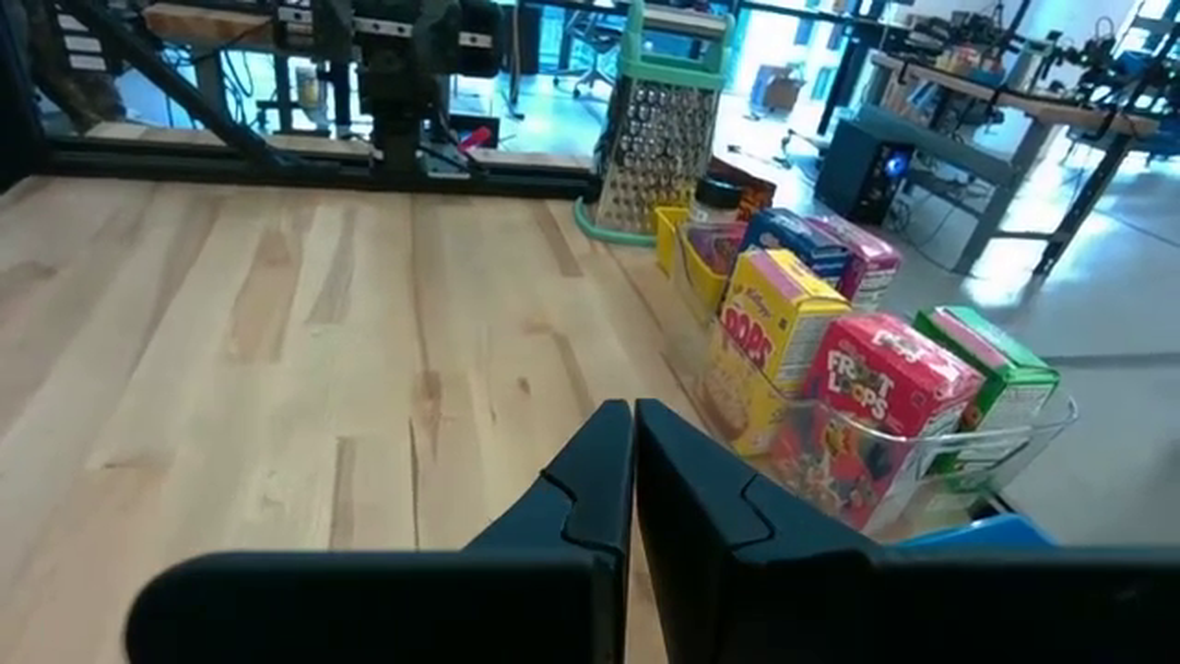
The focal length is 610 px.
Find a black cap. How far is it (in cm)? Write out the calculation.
Location: (719, 194)
Endpoints: (696, 186), (739, 202)
Apparent size = √((739 − 696)² + (202 − 186)²) = 46 px
Real size ≈ 4.4 cm
Distance from the camera = focal length × real size / apparent size = 610 × 4.4 / 46 = 58.3 cm
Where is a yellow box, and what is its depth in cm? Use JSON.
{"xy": [780, 307], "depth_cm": 36.4}
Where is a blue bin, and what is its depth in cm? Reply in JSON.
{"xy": [1002, 532], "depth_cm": 33.0}
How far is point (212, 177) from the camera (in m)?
0.658
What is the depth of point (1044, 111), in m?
2.602
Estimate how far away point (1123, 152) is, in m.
2.805
